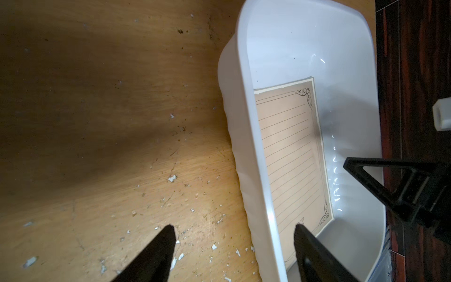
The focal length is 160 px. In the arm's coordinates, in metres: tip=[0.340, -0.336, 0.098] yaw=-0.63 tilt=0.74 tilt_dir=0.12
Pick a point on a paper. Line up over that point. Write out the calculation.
Paper: pixel (293, 156)
Going straight down, the gripper lands at: (187, 195)
Offset right in the image: about 0.159 m
Offset up in the image: about 0.032 m
Image right, in the arm's axes = (cos(yaw), sin(yaw)) = (cos(-0.63), sin(-0.63)) = (0.808, -0.589)
Image up, in the arm's axes = (-sin(yaw), cos(yaw)) = (0.589, 0.808)
Move = offset right * image right + offset up * image up = 0.159 * (0.808, -0.589) + 0.032 * (0.589, 0.808) = (0.147, -0.068) m
Goal = tip + move = (0.340, -0.336) + (0.147, -0.068) = (0.487, -0.404) m
Distance to move = sqrt(0.147^2 + (-0.068)^2) = 0.162 m
Lined up already (within 0.02 m)? 0.162 >= 0.02, so no
